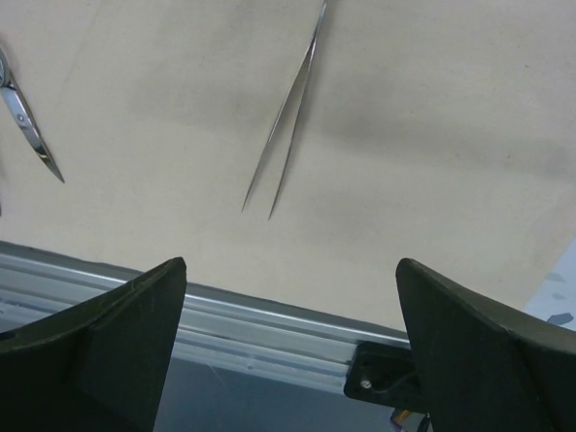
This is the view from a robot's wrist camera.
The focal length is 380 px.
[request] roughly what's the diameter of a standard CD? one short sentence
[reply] A standard CD is 12 cm in diameter.
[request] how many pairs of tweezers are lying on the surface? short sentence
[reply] There is one pair of tweezers on the surface.
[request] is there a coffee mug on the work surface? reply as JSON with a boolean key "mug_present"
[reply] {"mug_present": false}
[request] i need the depth for the spot seen at (268, 321)
Report lengths in millimetres. Return JSON.
[reply] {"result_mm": 307}
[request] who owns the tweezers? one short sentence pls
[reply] I can't tell who owns the tweezers from a photo.
